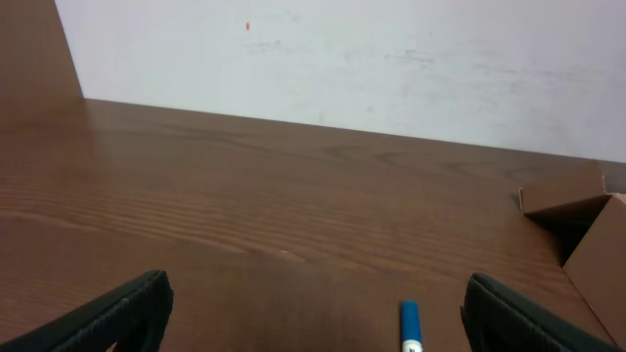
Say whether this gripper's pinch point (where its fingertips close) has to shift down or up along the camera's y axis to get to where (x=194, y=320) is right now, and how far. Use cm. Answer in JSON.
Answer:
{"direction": "down", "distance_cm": 8.7}

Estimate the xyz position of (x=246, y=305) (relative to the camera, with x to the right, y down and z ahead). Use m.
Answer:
(-0.061, 0.114, 0.280)

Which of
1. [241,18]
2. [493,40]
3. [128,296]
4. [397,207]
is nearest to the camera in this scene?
[128,296]

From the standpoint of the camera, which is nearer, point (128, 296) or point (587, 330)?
point (128, 296)

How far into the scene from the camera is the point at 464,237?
1.245ft

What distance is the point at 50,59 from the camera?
579 millimetres

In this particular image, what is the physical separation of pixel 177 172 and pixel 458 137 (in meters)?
0.497

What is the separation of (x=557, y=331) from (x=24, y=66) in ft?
2.492

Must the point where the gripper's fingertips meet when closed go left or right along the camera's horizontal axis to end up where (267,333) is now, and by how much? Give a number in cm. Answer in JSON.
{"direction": "left", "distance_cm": 3.8}

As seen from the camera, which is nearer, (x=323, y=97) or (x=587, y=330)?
(x=587, y=330)

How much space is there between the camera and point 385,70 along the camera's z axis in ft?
1.834

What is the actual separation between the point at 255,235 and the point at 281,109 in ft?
1.089

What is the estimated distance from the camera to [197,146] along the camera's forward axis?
0.525 metres

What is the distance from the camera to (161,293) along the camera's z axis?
0.091m

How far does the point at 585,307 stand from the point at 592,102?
0.407 metres

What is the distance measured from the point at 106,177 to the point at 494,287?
1.590ft

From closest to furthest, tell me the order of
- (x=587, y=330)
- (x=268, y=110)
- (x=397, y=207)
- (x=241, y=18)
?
(x=587, y=330) → (x=397, y=207) → (x=241, y=18) → (x=268, y=110)

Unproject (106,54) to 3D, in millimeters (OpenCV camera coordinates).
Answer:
(-408, -238, 612)

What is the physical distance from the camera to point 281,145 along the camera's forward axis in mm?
549

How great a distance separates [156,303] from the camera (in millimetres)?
88

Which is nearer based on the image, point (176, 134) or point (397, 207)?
point (397, 207)

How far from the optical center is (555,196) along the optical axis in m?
0.372

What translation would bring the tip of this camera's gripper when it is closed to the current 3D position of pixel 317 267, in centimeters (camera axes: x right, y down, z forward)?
(0.3, 5.9, 22.8)

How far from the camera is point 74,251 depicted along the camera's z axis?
316 millimetres

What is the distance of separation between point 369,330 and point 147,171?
1.202 feet

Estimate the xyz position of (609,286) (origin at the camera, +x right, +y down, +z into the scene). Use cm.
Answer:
(26.1, 9.7, 27.9)

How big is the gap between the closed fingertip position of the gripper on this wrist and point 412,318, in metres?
0.209
